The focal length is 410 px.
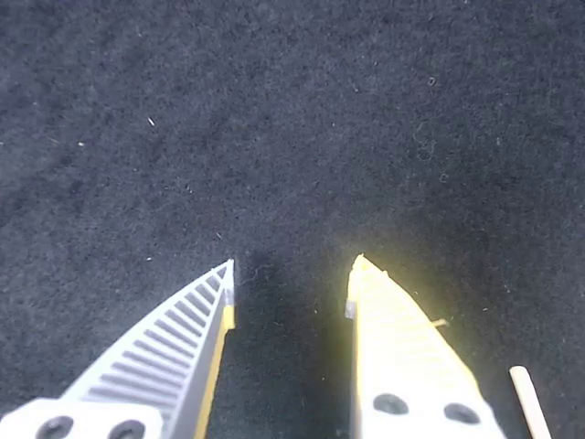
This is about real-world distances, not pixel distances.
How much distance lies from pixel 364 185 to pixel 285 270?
0.04 m

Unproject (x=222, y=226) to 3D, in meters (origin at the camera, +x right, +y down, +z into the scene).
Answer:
(-0.019, 0.004, 0.132)

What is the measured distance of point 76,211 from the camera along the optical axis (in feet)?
0.42

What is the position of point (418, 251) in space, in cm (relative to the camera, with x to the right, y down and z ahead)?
(4.5, 1.2, 13.9)

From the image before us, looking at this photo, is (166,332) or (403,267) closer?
(166,332)

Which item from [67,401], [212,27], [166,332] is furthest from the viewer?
[212,27]

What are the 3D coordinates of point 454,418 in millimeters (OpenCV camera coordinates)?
(30, 36, 73)

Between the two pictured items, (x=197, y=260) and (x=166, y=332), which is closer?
(x=166, y=332)

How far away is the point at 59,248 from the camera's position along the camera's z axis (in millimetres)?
128

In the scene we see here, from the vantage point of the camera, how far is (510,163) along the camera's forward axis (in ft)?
0.46

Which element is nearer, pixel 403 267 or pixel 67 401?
pixel 67 401

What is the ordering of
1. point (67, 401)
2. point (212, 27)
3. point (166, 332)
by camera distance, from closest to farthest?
point (67, 401) < point (166, 332) < point (212, 27)

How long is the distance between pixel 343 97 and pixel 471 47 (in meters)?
0.05

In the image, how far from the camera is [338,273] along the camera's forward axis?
0.14 metres

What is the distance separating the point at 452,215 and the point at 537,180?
0.03 meters

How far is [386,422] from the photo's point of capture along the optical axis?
2.78 inches

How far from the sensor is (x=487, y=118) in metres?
0.14

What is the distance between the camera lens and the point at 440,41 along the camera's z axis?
0.14 metres

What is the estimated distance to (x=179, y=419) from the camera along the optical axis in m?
0.07

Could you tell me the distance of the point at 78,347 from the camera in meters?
0.13

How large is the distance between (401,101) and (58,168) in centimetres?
11.0
